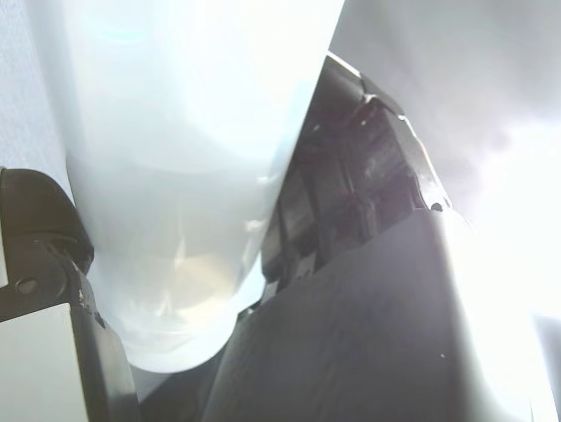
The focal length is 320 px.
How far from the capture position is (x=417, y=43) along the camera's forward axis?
0.944ft

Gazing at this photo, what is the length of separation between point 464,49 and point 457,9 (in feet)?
0.11

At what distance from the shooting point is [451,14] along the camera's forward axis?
266 mm

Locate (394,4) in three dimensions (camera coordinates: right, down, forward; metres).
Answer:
(0.104, -0.187, 0.287)

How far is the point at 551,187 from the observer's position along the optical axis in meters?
0.30

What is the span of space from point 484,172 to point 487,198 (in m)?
0.03

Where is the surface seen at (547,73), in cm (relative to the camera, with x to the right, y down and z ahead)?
(22.0, -11.4, 24.9)

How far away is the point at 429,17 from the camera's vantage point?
0.902 ft

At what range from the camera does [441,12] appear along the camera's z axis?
0.883ft

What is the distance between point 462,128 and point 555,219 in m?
0.14

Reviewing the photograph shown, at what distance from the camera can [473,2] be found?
0.25 meters

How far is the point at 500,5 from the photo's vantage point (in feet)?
0.80

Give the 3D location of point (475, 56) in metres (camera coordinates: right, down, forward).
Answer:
(0.169, -0.134, 0.269)

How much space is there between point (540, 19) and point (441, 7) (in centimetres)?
7.7

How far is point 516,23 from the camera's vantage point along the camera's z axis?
0.798 ft

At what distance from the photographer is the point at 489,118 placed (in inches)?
11.47

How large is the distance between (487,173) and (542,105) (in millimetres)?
81

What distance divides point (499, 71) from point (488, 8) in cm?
5.1
